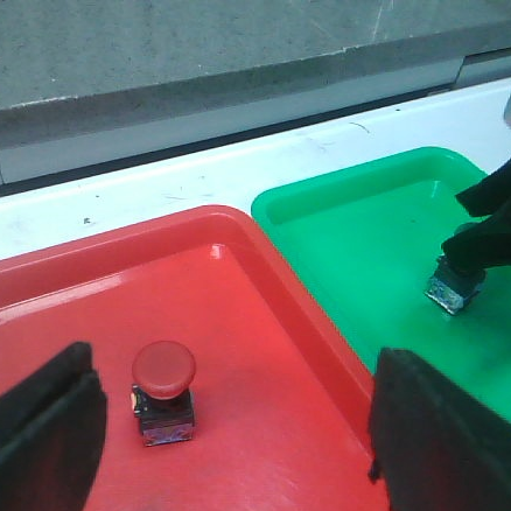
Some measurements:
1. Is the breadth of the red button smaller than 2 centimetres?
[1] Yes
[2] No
[2] No
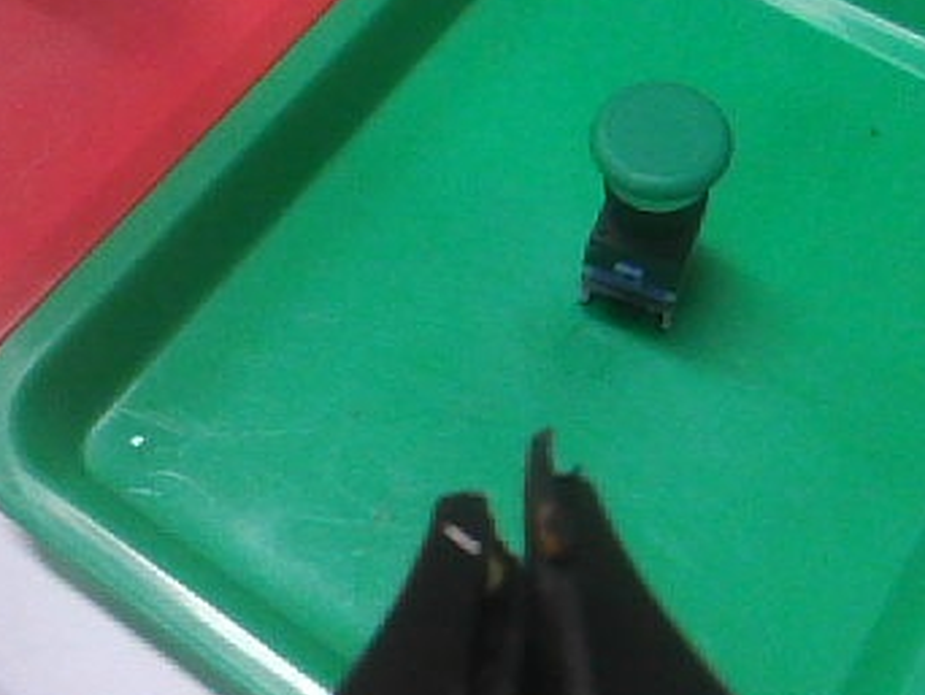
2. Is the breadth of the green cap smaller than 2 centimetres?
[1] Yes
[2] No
[2] No
